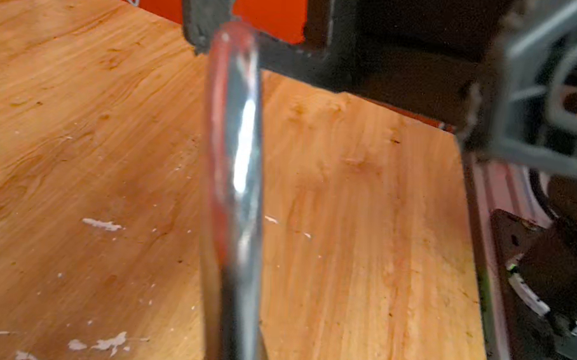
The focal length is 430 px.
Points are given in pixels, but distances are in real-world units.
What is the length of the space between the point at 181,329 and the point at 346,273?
0.14 meters

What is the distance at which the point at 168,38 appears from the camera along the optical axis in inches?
22.42

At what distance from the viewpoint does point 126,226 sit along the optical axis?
12.41 inches

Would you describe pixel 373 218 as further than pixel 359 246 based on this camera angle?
Yes

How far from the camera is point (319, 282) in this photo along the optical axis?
1.118 feet

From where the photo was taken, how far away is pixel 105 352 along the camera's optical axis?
0.24m

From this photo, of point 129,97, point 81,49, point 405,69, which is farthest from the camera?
point 81,49

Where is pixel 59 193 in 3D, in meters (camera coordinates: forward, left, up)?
(0.315, 0.181, -0.010)

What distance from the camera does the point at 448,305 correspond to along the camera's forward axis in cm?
36.9

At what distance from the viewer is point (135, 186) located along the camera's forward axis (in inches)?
13.72

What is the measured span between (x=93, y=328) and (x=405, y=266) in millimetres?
254

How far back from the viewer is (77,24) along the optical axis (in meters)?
0.52

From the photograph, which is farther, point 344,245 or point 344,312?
point 344,245

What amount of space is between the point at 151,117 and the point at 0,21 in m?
0.24

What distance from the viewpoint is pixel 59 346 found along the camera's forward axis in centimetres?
23.7

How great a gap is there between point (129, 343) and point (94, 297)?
0.125 feet

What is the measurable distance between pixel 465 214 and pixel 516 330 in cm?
13.3

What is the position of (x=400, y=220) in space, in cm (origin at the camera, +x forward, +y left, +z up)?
(43.1, -10.4, -3.4)

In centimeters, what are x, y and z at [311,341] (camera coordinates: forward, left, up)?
(30.0, -1.3, -10.1)

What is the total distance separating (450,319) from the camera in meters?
0.36

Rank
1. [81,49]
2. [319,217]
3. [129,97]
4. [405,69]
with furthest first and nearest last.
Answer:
[81,49] → [129,97] → [319,217] → [405,69]

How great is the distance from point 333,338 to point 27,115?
1.054ft

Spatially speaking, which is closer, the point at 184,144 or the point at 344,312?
the point at 344,312
